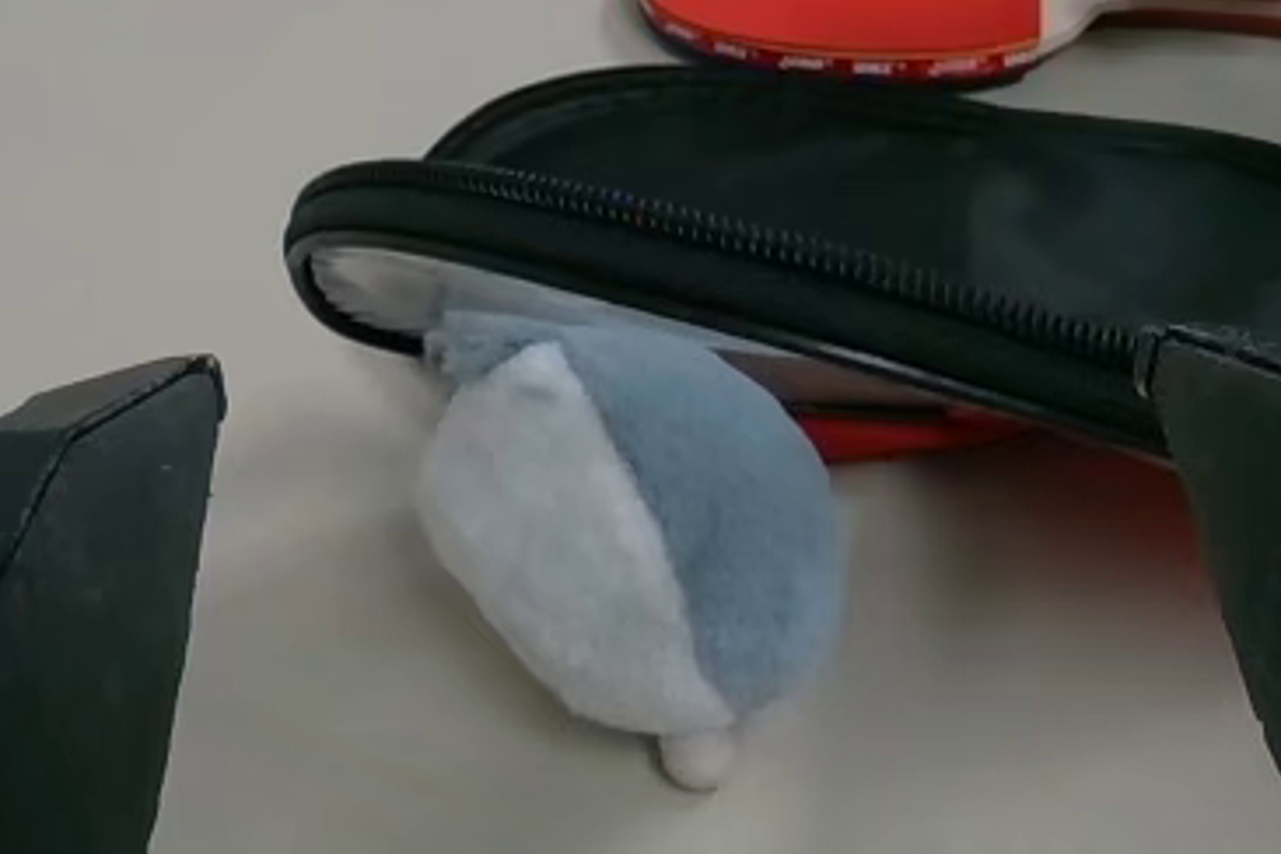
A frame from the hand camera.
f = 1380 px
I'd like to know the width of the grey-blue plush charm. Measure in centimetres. 6.0
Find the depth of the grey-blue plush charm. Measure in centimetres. 22.2
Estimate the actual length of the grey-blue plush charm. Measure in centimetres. 8.8
